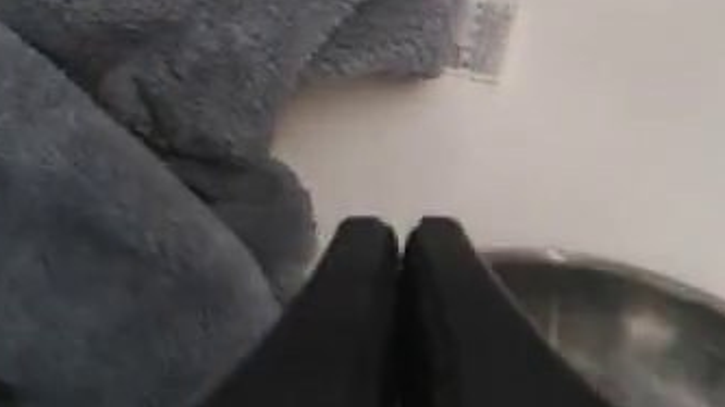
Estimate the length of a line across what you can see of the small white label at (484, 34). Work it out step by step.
True span ~ 2.7 cm
Edge pixels: (472, 77), (494, 0)
Span in the image = sqrt((494 - 472)**2 + (77 - 0)**2) = 80 px
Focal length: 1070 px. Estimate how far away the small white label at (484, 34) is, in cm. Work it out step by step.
Depth = focal length * true span / span in the image = 1070 * 2.7 / 80 = 36.1 cm
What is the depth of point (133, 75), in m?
0.295
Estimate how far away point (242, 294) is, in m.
0.274
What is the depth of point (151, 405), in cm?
26.5
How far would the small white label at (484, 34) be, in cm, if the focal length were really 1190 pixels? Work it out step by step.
Depth = focal length * true span / span in the image = 1190 * 2.7 / 80 = 40.2 cm
